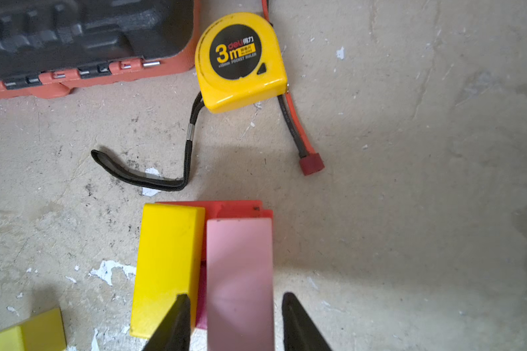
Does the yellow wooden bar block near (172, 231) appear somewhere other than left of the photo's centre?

no

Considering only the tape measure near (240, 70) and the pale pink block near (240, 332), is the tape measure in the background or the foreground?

the background

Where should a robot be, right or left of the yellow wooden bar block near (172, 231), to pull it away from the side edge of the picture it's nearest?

right

